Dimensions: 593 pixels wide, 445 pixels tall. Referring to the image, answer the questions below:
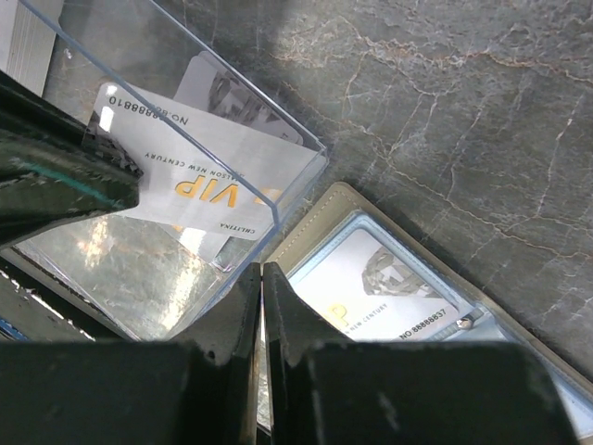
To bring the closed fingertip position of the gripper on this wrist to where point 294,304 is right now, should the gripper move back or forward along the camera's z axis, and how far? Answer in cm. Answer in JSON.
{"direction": "back", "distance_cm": 4.8}

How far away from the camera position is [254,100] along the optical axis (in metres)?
0.165

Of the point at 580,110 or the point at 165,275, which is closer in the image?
the point at 580,110

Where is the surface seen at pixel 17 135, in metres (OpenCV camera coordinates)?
(-0.073, -0.023, 0.099)

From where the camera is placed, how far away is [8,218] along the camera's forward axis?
0.118m

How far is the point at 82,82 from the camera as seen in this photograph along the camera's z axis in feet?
0.622

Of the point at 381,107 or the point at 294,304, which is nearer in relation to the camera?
the point at 294,304

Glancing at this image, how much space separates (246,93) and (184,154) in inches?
1.77

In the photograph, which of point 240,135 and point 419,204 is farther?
point 419,204

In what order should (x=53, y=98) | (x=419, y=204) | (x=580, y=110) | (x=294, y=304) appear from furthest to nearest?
1. (x=53, y=98)
2. (x=419, y=204)
3. (x=580, y=110)
4. (x=294, y=304)

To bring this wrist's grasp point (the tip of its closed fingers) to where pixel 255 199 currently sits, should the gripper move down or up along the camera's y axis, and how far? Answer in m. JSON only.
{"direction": "up", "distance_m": 0.027}

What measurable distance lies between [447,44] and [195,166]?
0.309 feet

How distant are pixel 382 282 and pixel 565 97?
0.094 m

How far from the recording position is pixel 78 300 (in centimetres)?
27.6

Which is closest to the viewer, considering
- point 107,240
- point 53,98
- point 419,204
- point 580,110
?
point 580,110

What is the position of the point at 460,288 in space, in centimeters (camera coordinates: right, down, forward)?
(6.8, 2.8, 17.2)

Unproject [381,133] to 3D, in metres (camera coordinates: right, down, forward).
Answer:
(0.032, -0.034, 0.155)

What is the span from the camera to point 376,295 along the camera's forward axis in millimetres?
184

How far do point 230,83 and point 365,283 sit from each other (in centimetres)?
10.5

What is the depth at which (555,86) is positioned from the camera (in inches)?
5.19

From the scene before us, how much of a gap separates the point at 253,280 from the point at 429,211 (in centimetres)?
8.0

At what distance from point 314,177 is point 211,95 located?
0.186 feet

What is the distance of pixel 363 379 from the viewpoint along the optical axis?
0.106 ft

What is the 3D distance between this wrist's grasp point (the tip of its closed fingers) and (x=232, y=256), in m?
0.061

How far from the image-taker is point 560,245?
0.152 metres

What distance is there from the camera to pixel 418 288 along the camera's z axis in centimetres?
17.6

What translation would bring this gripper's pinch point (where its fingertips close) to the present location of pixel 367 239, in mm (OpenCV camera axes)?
(43, -10, 26)
